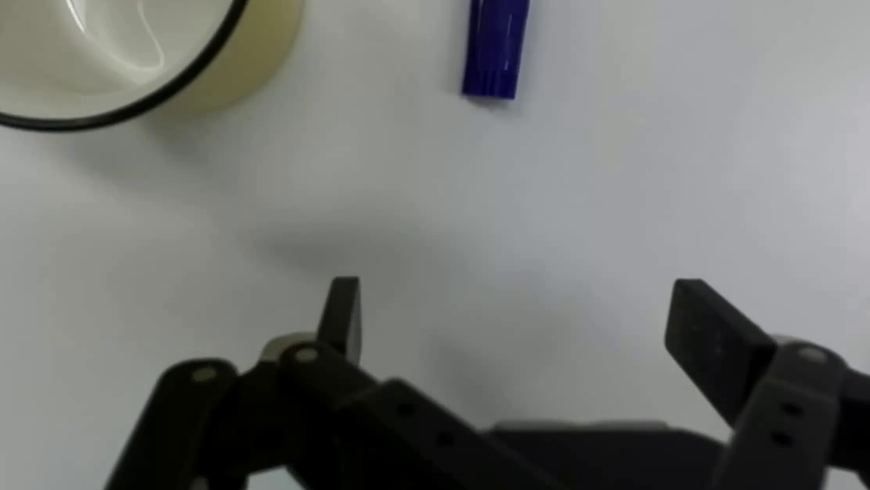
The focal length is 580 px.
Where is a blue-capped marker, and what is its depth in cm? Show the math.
Position in the image: (499, 10)
Opposite edges: (470, 17), (525, 23)
Apparent span = sqrt((525 - 470)**2 + (23 - 17)**2) = 55 px
True span ~ 2.0 cm
Depth = focal length * true span / apparent span = 580 * 2.0 / 55 = 21.1 cm
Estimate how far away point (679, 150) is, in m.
0.217
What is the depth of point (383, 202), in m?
0.219
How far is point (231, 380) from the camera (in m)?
0.107
